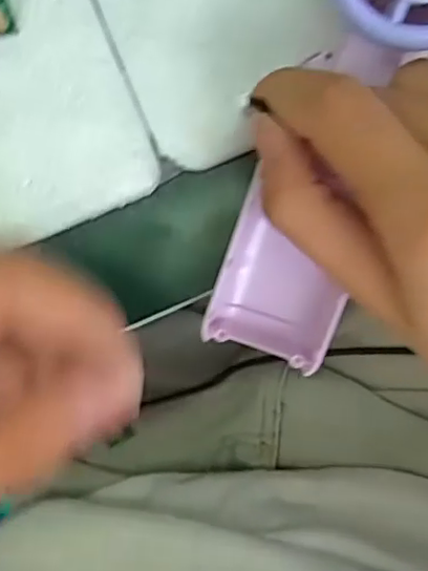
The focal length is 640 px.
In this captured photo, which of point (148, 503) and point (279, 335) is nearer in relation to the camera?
point (279, 335)

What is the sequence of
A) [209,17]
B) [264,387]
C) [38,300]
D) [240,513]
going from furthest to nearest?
[264,387] > [240,513] > [209,17] > [38,300]

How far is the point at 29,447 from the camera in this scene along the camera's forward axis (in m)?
0.150

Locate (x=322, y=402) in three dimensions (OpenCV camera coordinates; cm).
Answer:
(5.7, 6.2, 33.9)

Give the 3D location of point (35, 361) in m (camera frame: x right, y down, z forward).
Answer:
(-0.042, 0.018, 0.150)

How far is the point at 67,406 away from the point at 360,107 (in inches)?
4.10

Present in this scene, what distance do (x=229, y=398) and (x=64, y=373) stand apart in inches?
8.26

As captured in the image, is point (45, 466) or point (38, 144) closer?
point (45, 466)

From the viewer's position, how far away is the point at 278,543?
28.2 cm

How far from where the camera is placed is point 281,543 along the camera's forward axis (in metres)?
0.282

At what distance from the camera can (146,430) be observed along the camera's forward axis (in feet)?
1.190

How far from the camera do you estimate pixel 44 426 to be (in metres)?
0.151

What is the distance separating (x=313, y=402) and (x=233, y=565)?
0.094 metres

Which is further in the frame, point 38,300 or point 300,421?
point 300,421

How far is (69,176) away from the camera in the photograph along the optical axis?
8.68 inches

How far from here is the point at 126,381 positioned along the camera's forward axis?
0.163m

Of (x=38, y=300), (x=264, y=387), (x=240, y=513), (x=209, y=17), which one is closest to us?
(x=38, y=300)

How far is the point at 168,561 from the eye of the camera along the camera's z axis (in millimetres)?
288

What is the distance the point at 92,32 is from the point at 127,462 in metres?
0.233

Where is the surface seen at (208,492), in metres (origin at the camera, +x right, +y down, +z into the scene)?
(-0.003, 0.103, 0.324)

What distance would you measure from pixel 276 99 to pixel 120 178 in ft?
0.215

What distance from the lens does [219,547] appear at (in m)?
0.286
